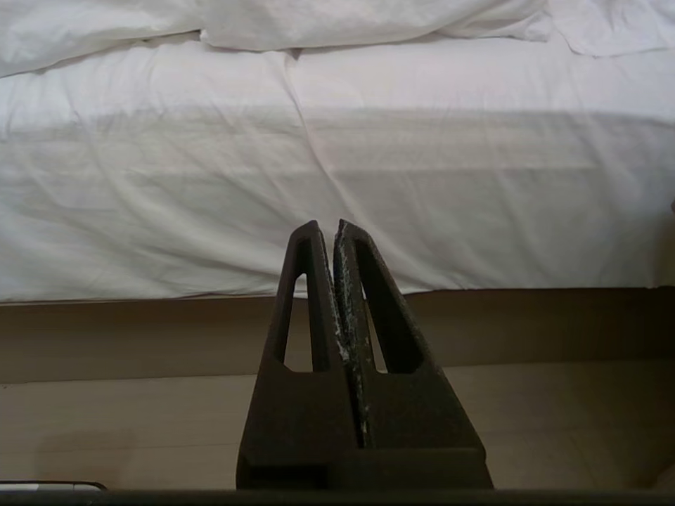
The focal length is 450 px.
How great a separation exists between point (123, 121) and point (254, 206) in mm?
153

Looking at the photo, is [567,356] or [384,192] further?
[567,356]

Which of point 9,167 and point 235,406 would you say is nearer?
point 9,167

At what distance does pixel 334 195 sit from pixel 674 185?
1.184ft

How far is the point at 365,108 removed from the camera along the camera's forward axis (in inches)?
17.25

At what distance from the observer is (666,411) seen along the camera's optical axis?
33.84 inches

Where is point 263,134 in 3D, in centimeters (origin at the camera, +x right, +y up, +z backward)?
(-7.3, 11.6, -44.0)

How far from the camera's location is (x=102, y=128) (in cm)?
42.8

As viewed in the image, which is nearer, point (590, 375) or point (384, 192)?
point (384, 192)

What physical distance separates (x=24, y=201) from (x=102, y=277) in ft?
0.382

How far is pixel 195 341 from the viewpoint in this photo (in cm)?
75.4

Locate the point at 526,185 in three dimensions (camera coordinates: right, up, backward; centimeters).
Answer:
(19.2, 6.9, -48.5)

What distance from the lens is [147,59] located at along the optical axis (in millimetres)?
444

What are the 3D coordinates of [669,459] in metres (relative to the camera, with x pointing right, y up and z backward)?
(0.549, -0.345, -0.802)

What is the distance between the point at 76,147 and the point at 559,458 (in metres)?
0.854

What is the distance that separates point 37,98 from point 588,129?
0.541m

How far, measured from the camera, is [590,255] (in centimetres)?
55.9

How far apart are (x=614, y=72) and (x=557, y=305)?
16.89 inches

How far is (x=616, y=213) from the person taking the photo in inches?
20.64

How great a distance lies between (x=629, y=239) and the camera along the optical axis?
554 mm

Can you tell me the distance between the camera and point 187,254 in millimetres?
503
